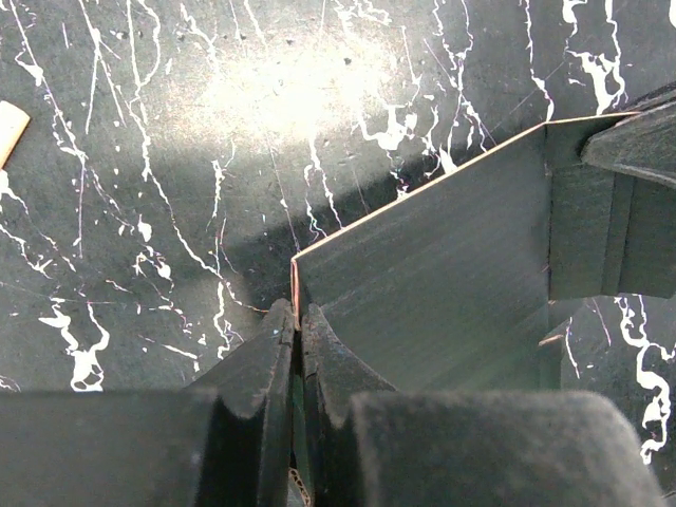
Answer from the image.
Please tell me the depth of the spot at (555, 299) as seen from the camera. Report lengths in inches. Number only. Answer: 9.4
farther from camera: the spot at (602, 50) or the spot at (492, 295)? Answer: spot at (602, 50)
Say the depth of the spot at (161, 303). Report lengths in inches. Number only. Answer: 8.9
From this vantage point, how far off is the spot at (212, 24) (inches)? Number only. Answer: 8.1
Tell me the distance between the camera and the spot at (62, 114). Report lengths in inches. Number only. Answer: 7.7
